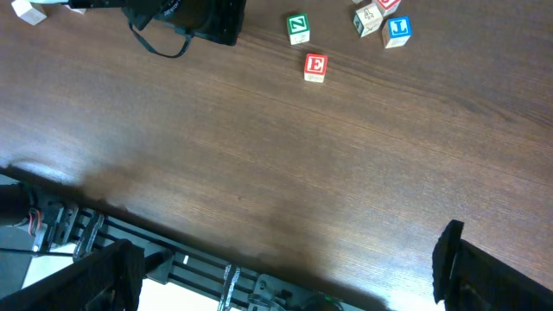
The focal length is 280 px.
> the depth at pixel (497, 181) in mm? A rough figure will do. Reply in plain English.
Pixel (497, 181) appears at a camera distance of 397 millimetres.
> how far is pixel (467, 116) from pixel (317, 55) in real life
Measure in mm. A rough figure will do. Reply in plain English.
The segment joining pixel (317, 55) and pixel (467, 116) has a length of 240 millimetres.
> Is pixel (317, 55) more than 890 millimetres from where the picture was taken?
nope
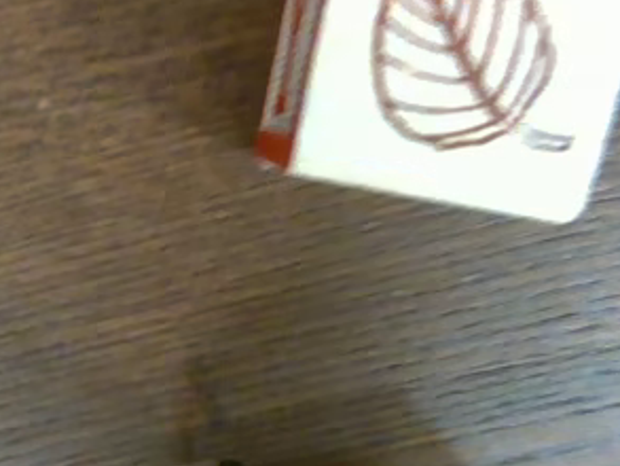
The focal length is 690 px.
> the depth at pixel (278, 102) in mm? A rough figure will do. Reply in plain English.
Pixel (278, 102) appears at a camera distance of 85 millimetres.
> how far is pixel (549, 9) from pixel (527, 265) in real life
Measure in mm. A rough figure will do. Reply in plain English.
The segment joining pixel (527, 265) and pixel (549, 9) has a length of 48 millimetres.
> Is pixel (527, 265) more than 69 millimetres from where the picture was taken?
yep
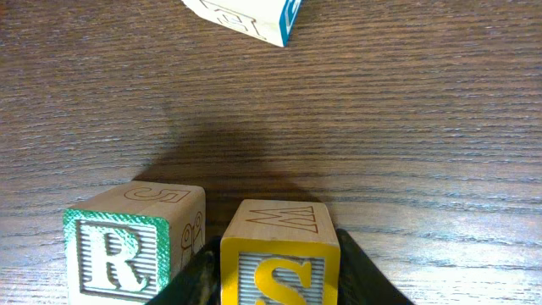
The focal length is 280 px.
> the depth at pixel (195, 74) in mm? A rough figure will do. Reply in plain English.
Pixel (195, 74) appears at a camera distance of 97 millimetres.
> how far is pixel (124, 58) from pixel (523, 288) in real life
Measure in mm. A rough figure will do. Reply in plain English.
The segment joining pixel (523, 288) and pixel (124, 58) has a length of 165 millimetres.
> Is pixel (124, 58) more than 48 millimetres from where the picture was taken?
yep
